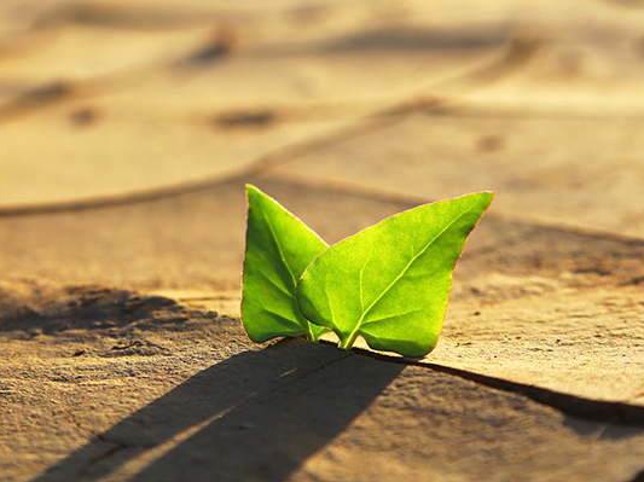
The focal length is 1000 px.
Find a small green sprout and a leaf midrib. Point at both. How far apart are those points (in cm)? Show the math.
Small green sprout: pixel (355, 274), depth ~ 21.8 cm
Leaf midrib: pixel (402, 272), depth ~ 21.7 cm
Gap in the image plane ~ 1.0 cm
Depth gap = 21.8 - 21.7 = 0.1 cm
Total distance = sqrt(gap in the image plane**2 + depth gap**2) = sqrt(1.0**2 + 0.1**2) = 1.0 cm
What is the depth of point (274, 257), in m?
0.222
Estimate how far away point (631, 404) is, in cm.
19.9
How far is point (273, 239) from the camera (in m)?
0.221
